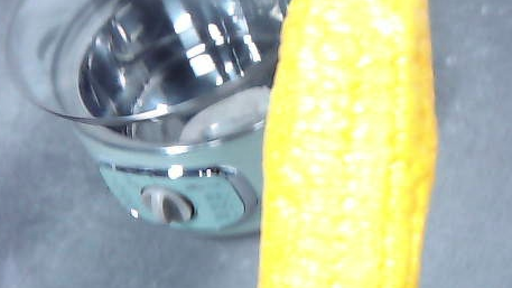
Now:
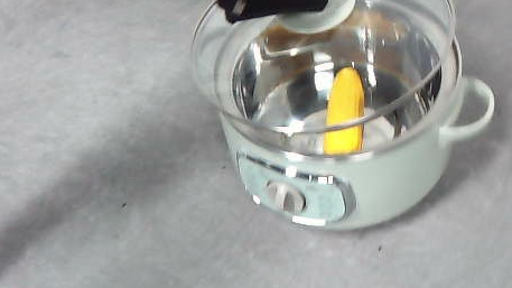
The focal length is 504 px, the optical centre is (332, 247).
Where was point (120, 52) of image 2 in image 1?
out of view
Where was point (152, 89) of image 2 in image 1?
[15, 117]
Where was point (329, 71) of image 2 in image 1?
[204, 53]
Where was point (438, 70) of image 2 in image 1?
hidden
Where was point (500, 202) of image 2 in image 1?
hidden
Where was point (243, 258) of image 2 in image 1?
out of view
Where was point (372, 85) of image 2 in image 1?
[257, 61]
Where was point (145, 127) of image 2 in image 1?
[11, 162]
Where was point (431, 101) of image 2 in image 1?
hidden
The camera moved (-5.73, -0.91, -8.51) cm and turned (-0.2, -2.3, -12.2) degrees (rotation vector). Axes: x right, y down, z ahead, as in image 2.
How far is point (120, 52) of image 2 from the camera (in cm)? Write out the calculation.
Match in image 1: out of view, so can't triangulate
Estimated depth ≈ 70.3 cm
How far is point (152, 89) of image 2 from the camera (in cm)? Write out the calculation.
Match in image 1: (15, 117)
Lens distortion: small
With the camera's turn undone = (15, 117) rotated by (0.2, 2.3, 12.2) degrees = (76, 58)
Disparity in x = 76 - 152 = -76 px
Pixels from centre = 76 - 332 = -256 px
Depth = (focal length × move right - pixels from centre × move ahead) / disparity = (504 × (-5.73) - (-256) × (-8.51)) / (-76) = (-2887.92 - 2178.56) / (-76) = -5066.48 / (-76) = 66.7 cm
